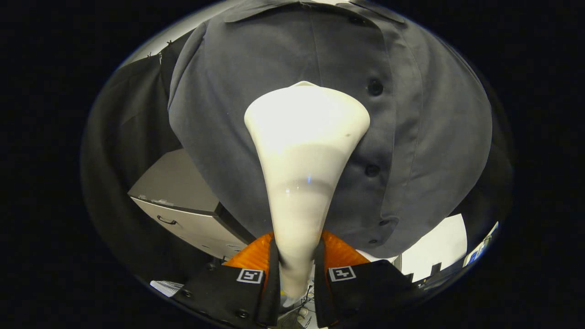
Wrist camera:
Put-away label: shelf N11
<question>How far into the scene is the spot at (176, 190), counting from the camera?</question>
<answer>25.3 cm</answer>
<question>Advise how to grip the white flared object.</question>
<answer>Hold it firmly by its narrow end</answer>
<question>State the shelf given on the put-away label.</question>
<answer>N11</answer>
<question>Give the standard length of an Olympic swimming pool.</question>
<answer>50 metres</answer>
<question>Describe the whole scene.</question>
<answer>A gripper with orange pads and black-and-white square markers holds a smooth white object that widens toward the top. Behind it is a grey garment with dark buttons, with a cabinet off to the left. The round fisheye view is surrounded by black.</answer>
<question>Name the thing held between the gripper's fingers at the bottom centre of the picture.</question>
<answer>A smooth white object with a flared top</answer>
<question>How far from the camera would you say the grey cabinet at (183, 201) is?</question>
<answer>22.4 cm</answer>
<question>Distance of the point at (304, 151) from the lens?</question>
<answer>10.0 cm</answer>
